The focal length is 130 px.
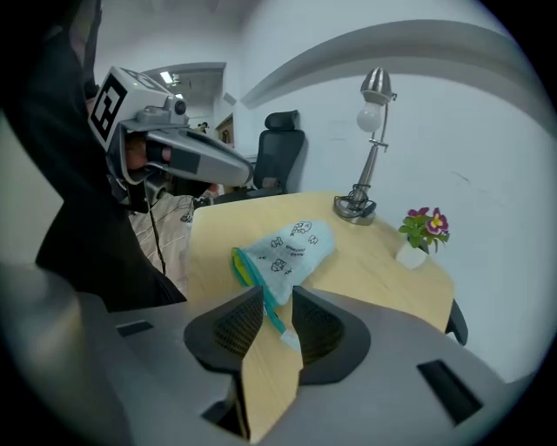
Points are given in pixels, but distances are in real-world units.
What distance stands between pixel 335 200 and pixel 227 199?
0.931 m

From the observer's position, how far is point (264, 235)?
313 millimetres

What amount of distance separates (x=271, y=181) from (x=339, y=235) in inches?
31.90

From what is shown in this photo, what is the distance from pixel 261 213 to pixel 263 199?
9.2 centimetres

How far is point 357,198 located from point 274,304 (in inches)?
15.80

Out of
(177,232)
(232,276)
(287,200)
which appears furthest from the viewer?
(177,232)

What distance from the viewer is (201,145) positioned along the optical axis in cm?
10.2

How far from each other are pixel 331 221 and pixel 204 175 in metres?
0.363

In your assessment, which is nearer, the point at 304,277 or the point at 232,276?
the point at 304,277

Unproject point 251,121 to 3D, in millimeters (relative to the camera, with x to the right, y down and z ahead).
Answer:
(-360, -1437, 1612)

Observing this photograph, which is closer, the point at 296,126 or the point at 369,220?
the point at 369,220

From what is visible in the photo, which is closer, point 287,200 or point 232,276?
point 232,276

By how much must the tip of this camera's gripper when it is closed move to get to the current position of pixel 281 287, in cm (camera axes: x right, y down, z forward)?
(1.4, 4.4, 7.3)

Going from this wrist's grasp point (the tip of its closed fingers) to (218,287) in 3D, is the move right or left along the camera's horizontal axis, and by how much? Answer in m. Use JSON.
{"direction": "left", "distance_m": 0.093}

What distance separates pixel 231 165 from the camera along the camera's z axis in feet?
0.355

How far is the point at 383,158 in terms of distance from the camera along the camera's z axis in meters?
0.469

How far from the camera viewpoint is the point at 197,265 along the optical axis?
0.751 feet

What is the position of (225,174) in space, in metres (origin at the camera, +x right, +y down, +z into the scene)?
(-0.046, -0.042, 0.110)

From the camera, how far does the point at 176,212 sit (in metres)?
1.654

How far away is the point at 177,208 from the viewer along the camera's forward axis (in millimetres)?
1731

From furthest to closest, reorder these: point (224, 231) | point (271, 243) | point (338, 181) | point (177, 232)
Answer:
point (177, 232) → point (338, 181) → point (224, 231) → point (271, 243)

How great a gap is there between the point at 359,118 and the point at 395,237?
368mm

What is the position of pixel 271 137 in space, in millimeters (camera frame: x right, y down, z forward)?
(-43, -733, 1032)

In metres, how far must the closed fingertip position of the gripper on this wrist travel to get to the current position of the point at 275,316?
0.092

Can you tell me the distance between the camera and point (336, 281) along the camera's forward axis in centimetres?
22.1

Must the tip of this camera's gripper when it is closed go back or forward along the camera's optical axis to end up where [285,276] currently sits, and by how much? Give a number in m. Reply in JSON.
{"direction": "forward", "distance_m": 0.085}

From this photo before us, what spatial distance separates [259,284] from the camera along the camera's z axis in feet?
0.605
